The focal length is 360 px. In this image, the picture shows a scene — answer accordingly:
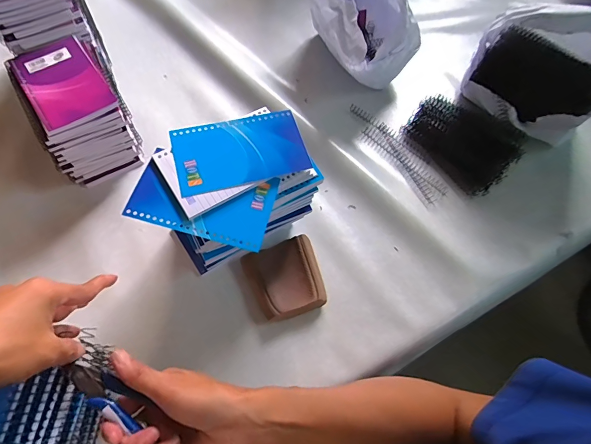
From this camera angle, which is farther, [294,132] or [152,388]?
[294,132]

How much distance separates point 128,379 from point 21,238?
306 millimetres

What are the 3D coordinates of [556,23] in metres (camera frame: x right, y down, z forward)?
(0.338, -0.256, 0.465)

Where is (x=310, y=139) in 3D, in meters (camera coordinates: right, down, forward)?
(0.022, -0.124, 0.540)

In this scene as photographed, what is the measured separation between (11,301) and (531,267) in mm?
576

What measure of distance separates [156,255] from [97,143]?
156 millimetres

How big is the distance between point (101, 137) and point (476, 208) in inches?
19.99

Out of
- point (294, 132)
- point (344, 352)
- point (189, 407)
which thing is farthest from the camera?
point (344, 352)

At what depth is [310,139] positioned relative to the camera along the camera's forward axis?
1.772 ft

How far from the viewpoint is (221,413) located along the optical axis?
290 millimetres

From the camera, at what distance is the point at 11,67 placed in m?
0.425

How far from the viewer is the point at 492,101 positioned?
54.9cm

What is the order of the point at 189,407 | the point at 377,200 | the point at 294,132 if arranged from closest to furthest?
1. the point at 189,407
2. the point at 294,132
3. the point at 377,200

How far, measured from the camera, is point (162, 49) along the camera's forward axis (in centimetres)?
60.9

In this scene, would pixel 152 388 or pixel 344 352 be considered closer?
pixel 152 388

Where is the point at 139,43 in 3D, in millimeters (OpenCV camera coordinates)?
(-263, -301, 607)

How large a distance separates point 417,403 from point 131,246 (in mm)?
379

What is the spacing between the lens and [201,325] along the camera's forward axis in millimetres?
431

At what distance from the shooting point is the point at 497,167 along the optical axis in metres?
0.536

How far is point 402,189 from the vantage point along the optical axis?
518 millimetres

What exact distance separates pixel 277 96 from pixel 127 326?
1.283 ft

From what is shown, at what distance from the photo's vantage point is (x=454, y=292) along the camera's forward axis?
460mm
